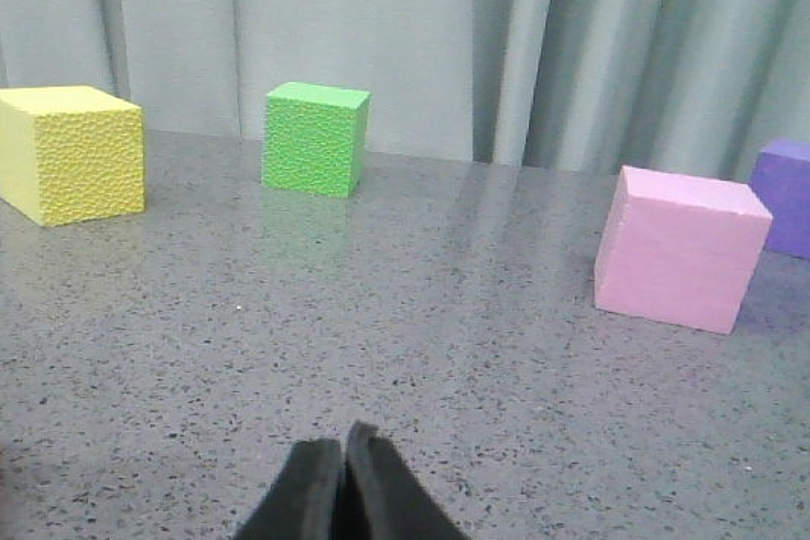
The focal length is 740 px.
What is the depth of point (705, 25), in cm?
59.3
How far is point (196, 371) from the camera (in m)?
0.28
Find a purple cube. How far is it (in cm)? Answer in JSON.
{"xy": [787, 181], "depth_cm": 46.5}
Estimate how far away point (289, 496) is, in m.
0.10
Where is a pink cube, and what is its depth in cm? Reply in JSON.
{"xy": [683, 241], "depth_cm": 34.7}
